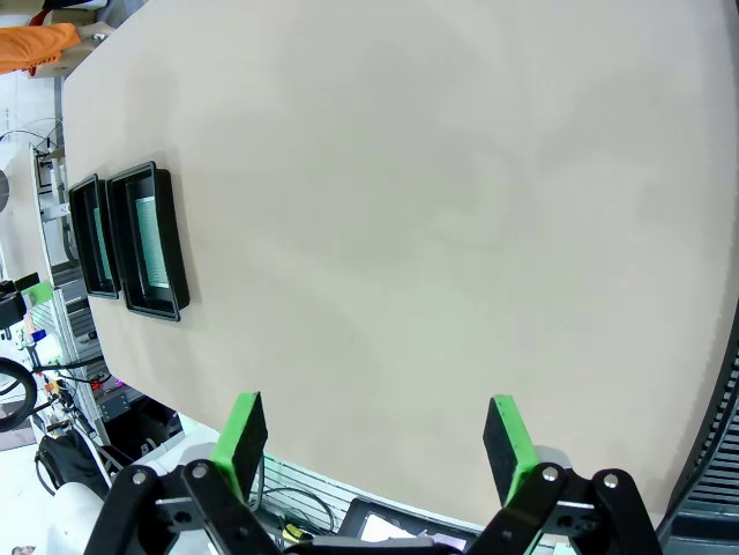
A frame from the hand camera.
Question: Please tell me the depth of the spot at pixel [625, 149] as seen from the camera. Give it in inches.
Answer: 8 inches.

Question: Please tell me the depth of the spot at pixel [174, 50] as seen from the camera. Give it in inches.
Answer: 15 inches.

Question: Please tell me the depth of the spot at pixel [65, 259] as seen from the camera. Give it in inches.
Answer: 74 inches.

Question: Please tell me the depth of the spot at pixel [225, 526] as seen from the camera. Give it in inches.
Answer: 3 inches.

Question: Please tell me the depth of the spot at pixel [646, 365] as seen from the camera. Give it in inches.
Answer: 9 inches.

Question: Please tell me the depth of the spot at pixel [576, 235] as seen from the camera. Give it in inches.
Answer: 10 inches.

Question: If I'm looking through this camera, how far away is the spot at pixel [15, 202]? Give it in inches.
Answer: 52 inches.

